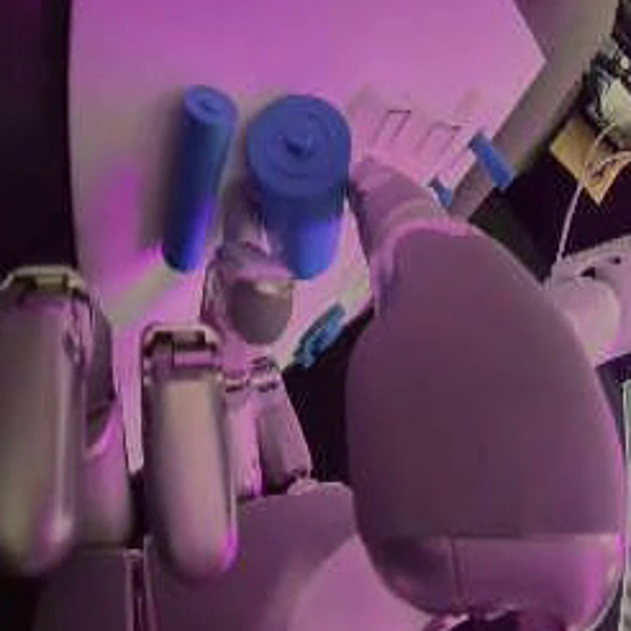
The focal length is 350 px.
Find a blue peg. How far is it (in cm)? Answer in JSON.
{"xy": [198, 175], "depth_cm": 8.6}
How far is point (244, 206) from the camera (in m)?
0.129
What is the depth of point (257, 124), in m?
0.110
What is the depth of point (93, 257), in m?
0.096
